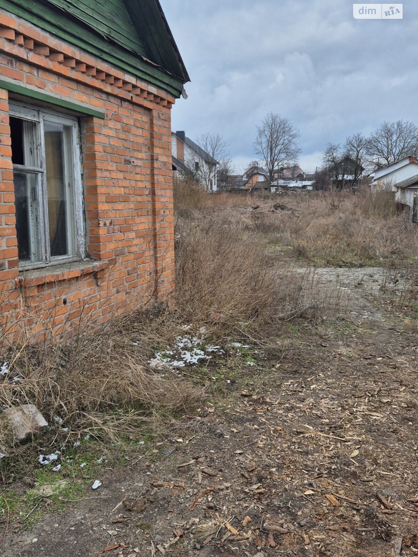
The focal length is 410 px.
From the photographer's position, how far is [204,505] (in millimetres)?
2391

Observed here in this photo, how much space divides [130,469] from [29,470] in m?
0.63

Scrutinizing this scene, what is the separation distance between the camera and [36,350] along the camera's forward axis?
325 centimetres

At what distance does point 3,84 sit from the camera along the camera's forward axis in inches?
125

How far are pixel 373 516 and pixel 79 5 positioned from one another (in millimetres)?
4939

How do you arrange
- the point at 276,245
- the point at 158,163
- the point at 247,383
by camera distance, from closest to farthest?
the point at 247,383
the point at 158,163
the point at 276,245

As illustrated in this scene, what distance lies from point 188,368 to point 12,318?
6.01 feet

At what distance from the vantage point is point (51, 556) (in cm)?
197

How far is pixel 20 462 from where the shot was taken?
2553 mm

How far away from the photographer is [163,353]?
4453 mm

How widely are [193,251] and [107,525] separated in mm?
5061

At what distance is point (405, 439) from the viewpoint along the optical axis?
10.4 ft

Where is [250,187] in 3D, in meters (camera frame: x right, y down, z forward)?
(4.61, -10.01, 44.56)

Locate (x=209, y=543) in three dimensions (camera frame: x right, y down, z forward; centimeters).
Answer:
(0, 139, 212)

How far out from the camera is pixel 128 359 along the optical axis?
3557mm

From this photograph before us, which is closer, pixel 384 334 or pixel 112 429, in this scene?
pixel 112 429

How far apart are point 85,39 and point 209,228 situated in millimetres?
5938

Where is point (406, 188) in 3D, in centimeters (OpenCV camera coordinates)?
(1220, -557, 2506)

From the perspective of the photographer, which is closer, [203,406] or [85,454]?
[85,454]

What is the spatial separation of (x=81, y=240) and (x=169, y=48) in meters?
2.78

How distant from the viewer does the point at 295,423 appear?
3385 mm

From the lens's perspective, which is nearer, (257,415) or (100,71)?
(257,415)

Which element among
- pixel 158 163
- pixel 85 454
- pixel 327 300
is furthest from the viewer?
pixel 327 300
